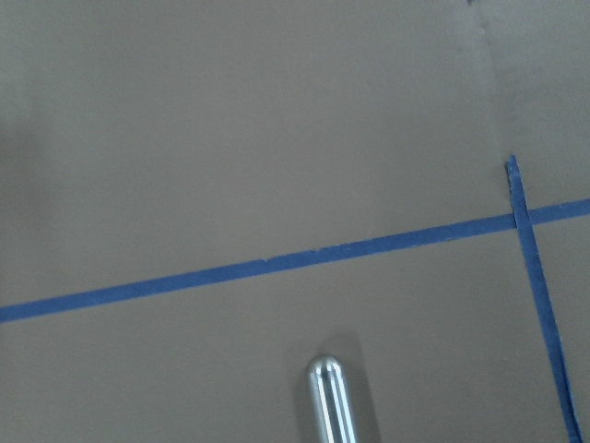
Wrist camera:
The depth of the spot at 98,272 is 0.337 meters.
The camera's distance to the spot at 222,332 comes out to 0.330 meters.
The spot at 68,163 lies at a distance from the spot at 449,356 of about 0.338 meters.
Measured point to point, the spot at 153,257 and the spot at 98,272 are 0.045 meters apart.
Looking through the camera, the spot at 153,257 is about 0.339 meters away.
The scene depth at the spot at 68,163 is 0.351 meters.
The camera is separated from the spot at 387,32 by 0.362 meters.
